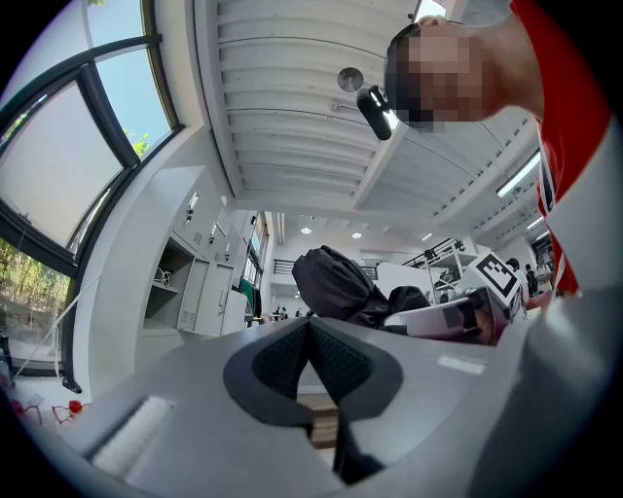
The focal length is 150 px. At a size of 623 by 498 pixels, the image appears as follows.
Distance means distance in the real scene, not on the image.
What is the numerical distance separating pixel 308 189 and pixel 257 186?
77.3cm

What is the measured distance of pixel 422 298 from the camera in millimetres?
154

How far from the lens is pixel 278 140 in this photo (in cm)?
144.8

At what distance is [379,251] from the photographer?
20.330 ft

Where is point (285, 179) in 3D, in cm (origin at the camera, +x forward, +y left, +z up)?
(196.3, 34.5, 96.7)

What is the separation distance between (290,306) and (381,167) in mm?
5627

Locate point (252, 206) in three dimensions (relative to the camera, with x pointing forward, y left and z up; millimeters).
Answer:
(2131, 882, 627)

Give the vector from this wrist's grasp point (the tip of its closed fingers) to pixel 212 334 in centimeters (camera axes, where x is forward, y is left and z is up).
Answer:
(50.6, 51.4, -40.0)

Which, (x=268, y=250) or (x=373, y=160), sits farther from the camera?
(x=268, y=250)

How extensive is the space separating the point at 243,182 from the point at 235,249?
1.23 metres

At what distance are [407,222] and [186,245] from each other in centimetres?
288.1

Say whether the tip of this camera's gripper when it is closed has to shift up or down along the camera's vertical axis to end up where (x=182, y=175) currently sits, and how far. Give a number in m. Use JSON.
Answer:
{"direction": "up", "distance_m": 0.466}

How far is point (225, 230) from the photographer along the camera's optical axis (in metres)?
1.07

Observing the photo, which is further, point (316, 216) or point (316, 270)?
point (316, 216)

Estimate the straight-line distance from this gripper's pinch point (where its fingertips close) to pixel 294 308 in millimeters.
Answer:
6132

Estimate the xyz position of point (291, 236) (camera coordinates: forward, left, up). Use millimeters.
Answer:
(6042, 767, 437)

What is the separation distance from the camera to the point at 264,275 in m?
5.40

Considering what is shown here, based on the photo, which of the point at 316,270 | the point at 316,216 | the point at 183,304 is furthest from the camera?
the point at 316,216

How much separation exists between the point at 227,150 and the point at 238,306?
1724mm

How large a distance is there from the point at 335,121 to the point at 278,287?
544.1cm

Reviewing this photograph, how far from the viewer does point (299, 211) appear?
86.45 inches

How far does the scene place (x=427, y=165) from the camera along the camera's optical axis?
1537 mm

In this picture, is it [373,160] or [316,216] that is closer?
[373,160]

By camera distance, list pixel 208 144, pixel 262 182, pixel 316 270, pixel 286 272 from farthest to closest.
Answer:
1. pixel 286 272
2. pixel 262 182
3. pixel 208 144
4. pixel 316 270

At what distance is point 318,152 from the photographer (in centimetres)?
157.7

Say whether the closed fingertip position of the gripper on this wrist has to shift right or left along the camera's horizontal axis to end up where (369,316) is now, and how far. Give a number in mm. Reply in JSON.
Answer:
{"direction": "right", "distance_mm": 63}

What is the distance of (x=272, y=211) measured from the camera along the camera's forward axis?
222.0 cm
